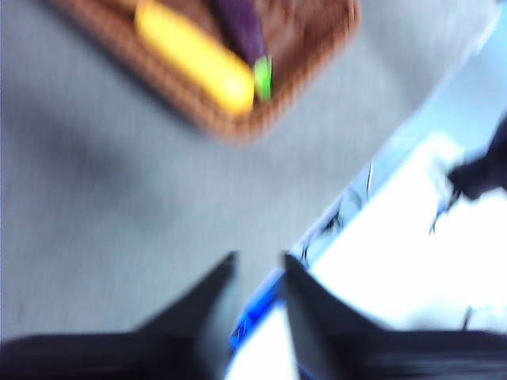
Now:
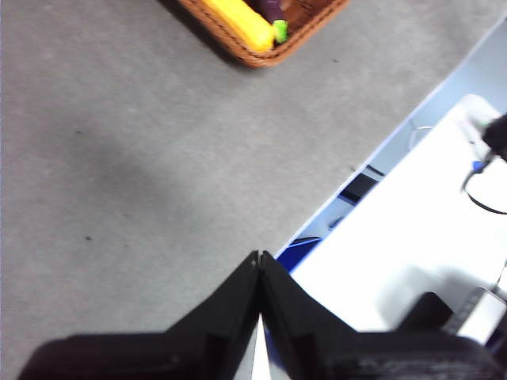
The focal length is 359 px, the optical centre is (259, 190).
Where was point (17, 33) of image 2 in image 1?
out of view
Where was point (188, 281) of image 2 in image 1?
hidden
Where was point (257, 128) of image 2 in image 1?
[217, 179]
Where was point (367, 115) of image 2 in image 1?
[333, 161]
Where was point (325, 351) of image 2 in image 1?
on the gripper
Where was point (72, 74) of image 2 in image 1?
[2, 121]
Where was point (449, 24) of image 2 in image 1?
[413, 63]
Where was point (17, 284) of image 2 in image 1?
out of view
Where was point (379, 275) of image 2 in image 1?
hidden
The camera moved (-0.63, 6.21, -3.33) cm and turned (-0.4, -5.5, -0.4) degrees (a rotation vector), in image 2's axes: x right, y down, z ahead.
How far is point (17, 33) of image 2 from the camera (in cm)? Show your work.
Same point in image 1: out of view, so can't triangulate
Estimated depth ≈ 42.4 cm
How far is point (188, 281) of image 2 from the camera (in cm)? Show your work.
Same point in image 1: hidden, so can't triangulate
Estimated depth ≈ 38.1 cm
